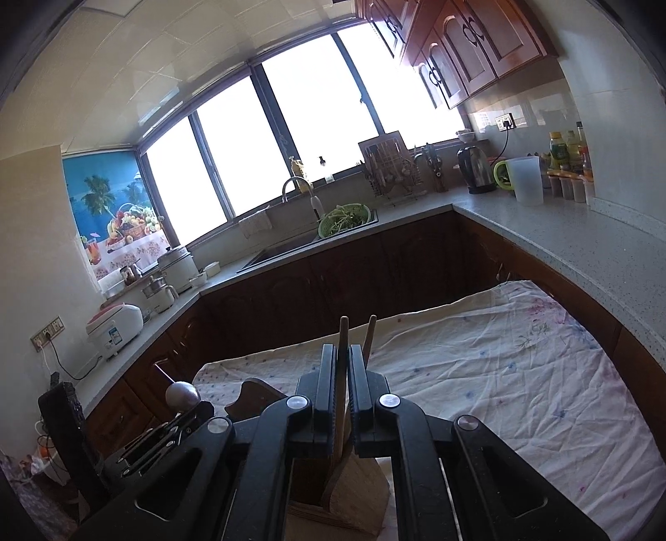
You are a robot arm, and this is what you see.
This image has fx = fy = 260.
In camera coordinates, the spot at [423, 217] has a depth of 106.1 centimetres.
Relative to the camera, the spot at [373, 251] sits at a depth of 115.6 centimetres.
Between the spot at [141, 391] and the spot at [519, 367], the object deeper in the scene is the spot at [141, 391].
The distance separating the spot at [141, 391] and the spot at [519, 367] is roughly 127.0 centimetres.
Looking through the camera, the spot at [201, 161] is about 174.3 centimetres away.
The distance from the camera to the spot at [370, 270] is 119.3 centimetres.
